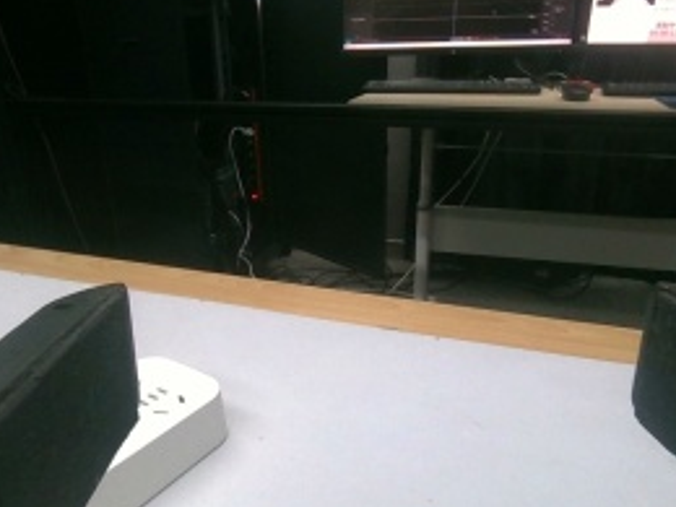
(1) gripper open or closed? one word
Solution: Open
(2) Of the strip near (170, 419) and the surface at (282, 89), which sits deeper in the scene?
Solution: When the strip near (170, 419) and the surface at (282, 89) are compared by camera distance, the farther is the surface at (282, 89).
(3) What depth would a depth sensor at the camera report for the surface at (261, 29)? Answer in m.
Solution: The image puts the surface at (261, 29) at a depth of 2.17 metres.
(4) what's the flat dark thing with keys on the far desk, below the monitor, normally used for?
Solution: It's a keyboard, used for typing input into a computer.
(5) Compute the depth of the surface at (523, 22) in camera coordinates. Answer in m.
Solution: The camera is separated from the surface at (523, 22) by 1.57 metres.
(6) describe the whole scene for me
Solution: A pale tabletop with a wooden edge fills the foreground, with a white power strip partly hidden behind the dark gripper finger on the left and another finger at the right edge. Beyond it, a second desk holds two lit monitors, keyboards and a mouse. The background is mostly dark, with loose cables on the floor and a white cable plugged into a vertical strip with a red light.
